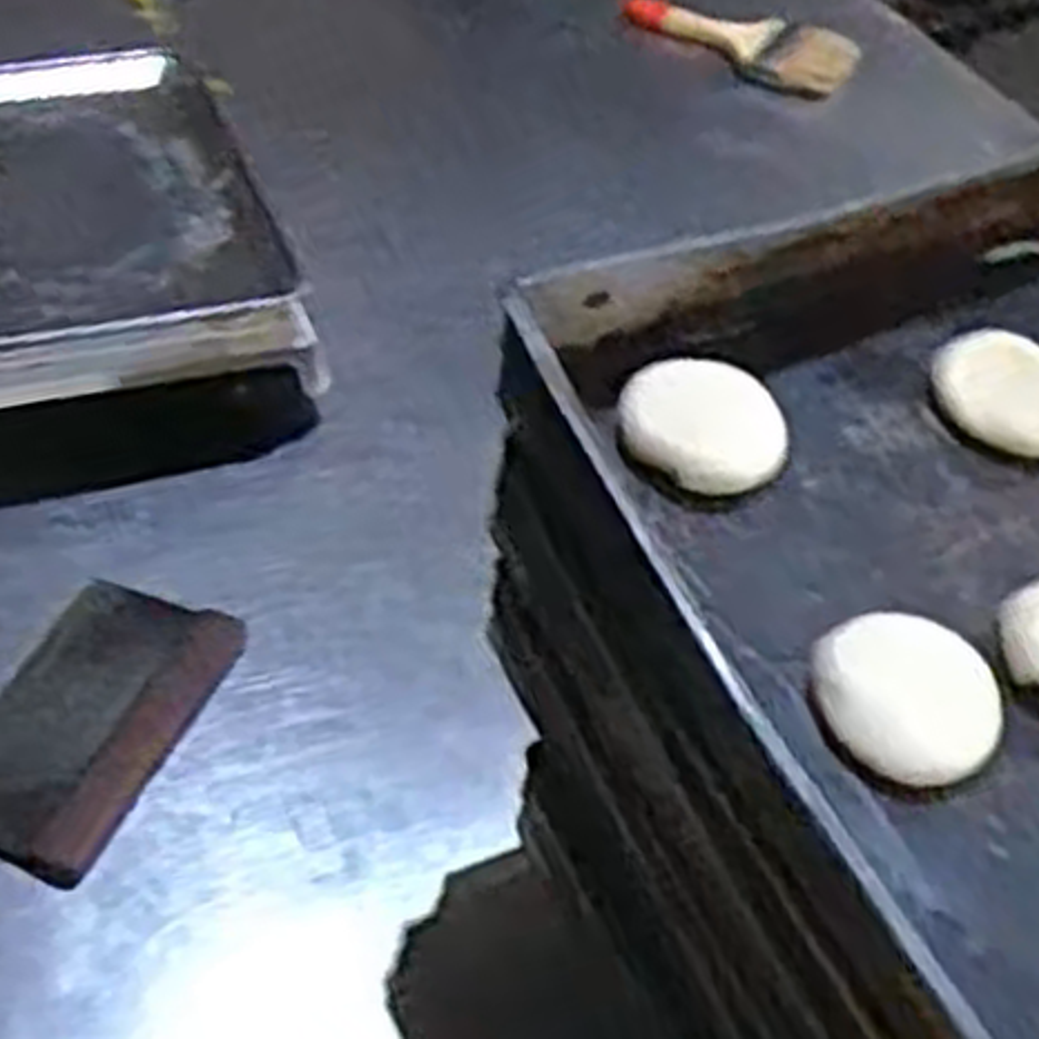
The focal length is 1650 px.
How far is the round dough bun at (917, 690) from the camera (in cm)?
63.7
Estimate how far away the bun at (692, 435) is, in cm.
73.2
